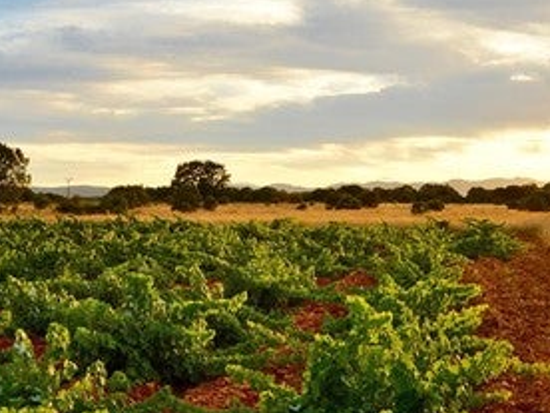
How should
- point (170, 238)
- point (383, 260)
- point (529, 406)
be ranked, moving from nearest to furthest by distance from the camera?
1. point (529, 406)
2. point (383, 260)
3. point (170, 238)

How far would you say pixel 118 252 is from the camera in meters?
22.4

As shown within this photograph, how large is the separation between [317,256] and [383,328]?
1577 centimetres

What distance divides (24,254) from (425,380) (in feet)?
48.2

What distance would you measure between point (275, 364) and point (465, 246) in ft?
57.6

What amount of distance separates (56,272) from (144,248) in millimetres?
3650

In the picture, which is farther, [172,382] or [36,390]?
[172,382]

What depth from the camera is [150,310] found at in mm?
10157

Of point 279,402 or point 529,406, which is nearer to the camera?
point 279,402

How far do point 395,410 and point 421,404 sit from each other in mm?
241

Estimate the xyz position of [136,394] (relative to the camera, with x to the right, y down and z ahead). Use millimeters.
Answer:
(-1182, 1600, 9509)

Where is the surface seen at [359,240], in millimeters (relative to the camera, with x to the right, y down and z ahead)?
(2121, 856, 28372)

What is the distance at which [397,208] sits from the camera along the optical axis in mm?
78710

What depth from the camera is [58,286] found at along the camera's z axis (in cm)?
1497

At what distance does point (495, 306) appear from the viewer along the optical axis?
17.2 meters

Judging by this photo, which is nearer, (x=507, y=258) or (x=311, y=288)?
(x=311, y=288)

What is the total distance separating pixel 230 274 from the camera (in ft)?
54.4

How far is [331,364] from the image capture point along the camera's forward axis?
23.4 feet

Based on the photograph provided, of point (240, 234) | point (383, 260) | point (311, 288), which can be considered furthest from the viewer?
point (240, 234)

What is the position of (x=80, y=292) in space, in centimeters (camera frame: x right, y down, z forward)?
(-261, 115, 1494)

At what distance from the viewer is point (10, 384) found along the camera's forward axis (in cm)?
753

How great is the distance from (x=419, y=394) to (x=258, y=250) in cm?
1348

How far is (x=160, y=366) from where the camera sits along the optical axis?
10.1 meters
